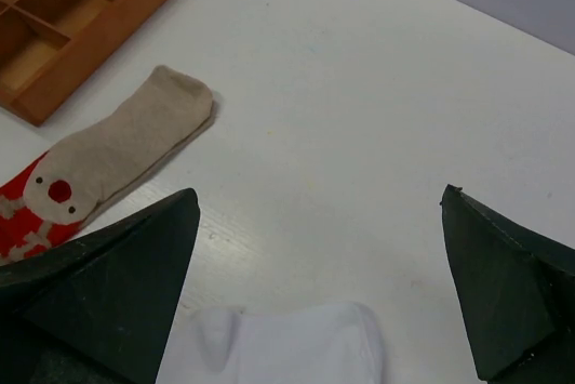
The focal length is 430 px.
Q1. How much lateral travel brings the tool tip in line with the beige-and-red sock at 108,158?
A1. Approximately 8.5 inches to the left.

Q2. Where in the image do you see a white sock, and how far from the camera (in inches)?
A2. 292,354, 14.4 inches

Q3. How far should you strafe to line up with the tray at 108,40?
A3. 9.7 inches to the left to line up with the tray at 108,40.

